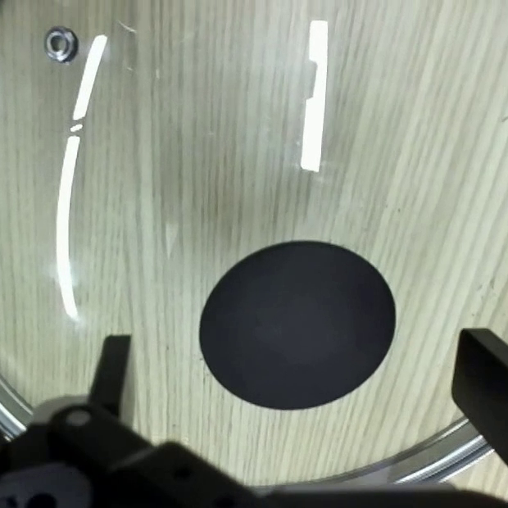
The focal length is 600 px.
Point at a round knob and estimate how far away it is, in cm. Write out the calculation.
Pixel: (297, 310)
Edges: (199, 326), (396, 326)
Apparent size = 396 − 199 = 197 px
Real size ≈ 5.8 cm
Distance from the camera = focal length × real size ÷ apparent size = 600 × 5.8 ÷ 197 = 17.7 cm
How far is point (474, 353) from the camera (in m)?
0.150
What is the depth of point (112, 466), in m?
0.097
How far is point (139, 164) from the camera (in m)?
0.221
